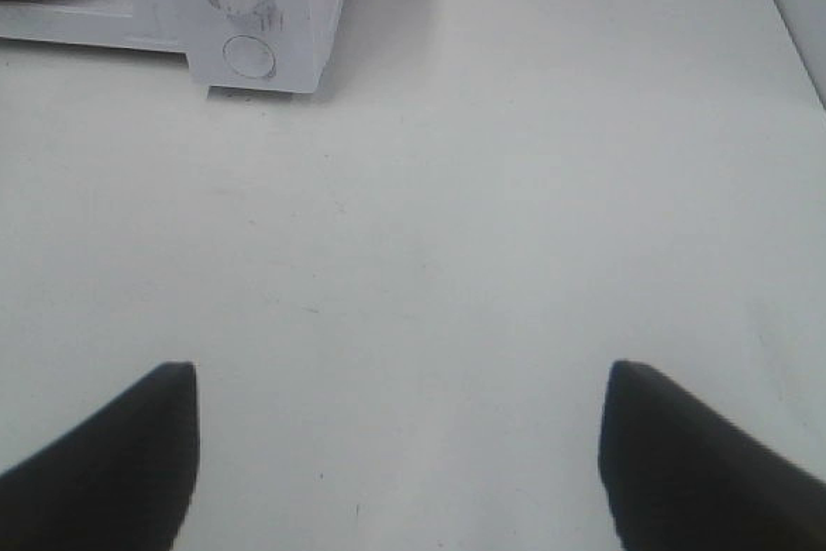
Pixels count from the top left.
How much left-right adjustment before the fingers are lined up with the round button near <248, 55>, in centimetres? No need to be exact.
10cm left
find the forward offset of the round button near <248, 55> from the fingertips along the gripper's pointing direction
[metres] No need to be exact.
0.41m
